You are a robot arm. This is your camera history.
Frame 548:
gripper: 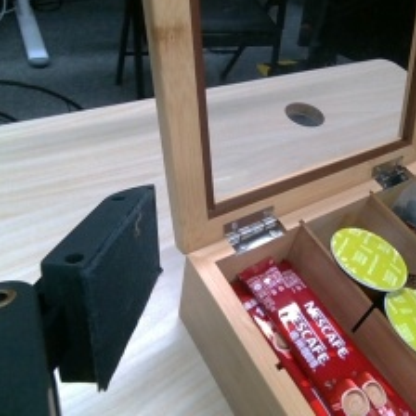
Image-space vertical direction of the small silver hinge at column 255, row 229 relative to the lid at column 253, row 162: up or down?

down

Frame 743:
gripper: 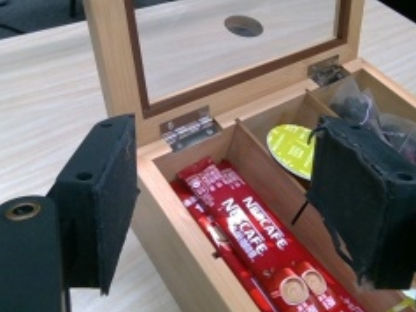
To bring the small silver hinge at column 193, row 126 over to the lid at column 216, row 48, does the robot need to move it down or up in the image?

up

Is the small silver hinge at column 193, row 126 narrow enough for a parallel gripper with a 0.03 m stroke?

Yep

